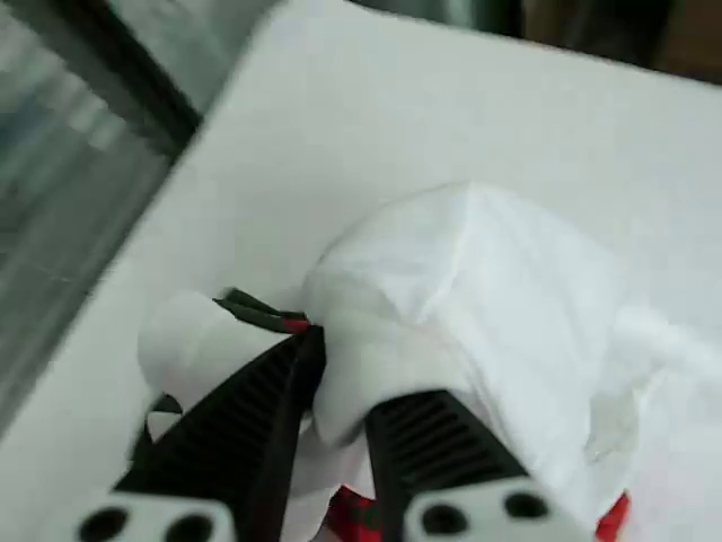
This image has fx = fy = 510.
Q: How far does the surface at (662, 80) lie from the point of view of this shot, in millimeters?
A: 405 millimeters
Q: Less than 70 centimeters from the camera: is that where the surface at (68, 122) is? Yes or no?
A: yes
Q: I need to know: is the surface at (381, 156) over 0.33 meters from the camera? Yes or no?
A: yes
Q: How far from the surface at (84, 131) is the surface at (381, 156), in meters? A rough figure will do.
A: 0.24 meters
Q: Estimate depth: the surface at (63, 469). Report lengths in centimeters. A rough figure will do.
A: 38 centimeters
